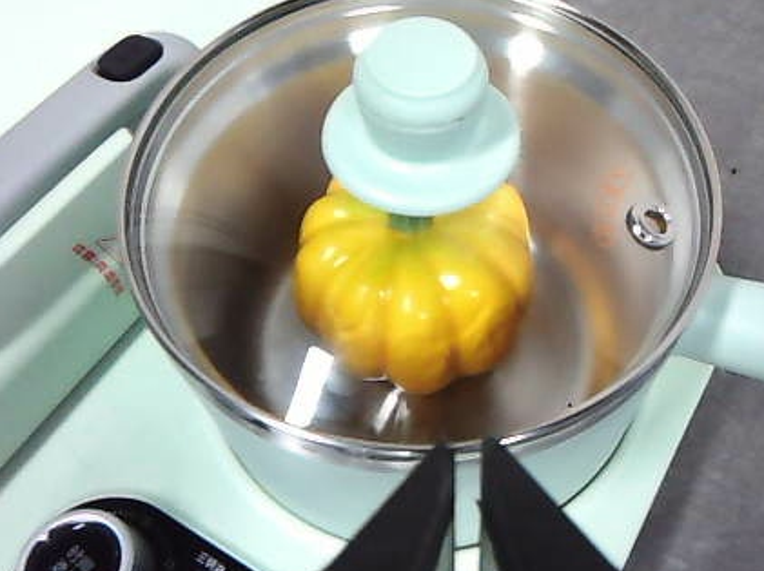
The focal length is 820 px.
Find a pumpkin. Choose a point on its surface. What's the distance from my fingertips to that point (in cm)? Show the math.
Where the fingertips would meet: at (471, 469), depth: about 12.3 cm
Pumpkin: at (416, 301), depth: about 24.8 cm
Forward = object depth - fingertip depth = 24.8 - 12.3 = 12.5 cm
Right of the fingertips: about -1.6 cm
Down from the fingertips: about -2.1 cm
Distance = sqrt(forward^2 + right^2 + down^2) = sqrt(12.5^2 + (-1.6)^2 + (-2.1)^2) = 12.8 cm
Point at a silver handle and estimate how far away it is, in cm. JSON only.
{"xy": [106, 98], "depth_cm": 25.8}
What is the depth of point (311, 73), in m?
0.261
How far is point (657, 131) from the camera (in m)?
0.234
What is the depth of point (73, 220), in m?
0.272
